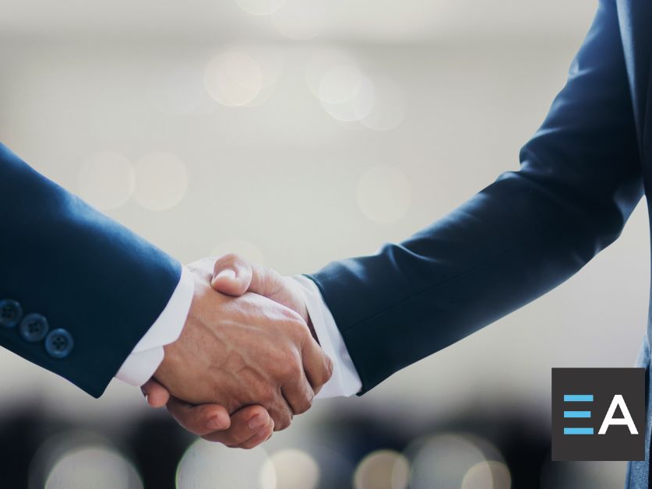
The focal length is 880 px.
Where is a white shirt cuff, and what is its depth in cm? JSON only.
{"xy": [329, 343], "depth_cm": 75.0}
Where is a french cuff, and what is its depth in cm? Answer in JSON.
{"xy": [159, 335], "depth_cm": 60.7}
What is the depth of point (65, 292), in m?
0.554
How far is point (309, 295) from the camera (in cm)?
76.4
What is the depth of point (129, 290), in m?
0.571
